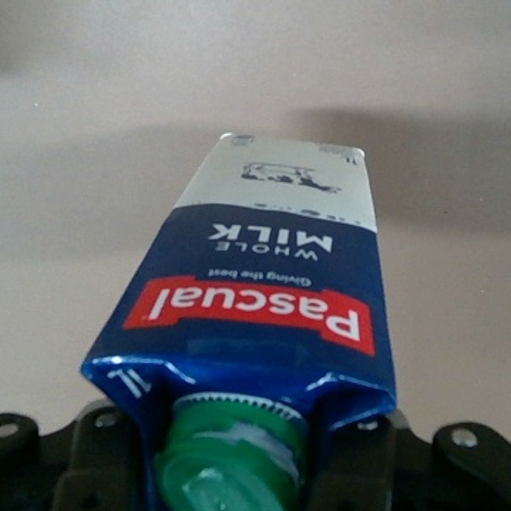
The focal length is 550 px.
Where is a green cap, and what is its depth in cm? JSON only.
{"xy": [225, 466], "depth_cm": 10.4}
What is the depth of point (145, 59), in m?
0.382
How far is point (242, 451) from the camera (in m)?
0.105
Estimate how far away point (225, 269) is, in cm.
13.9
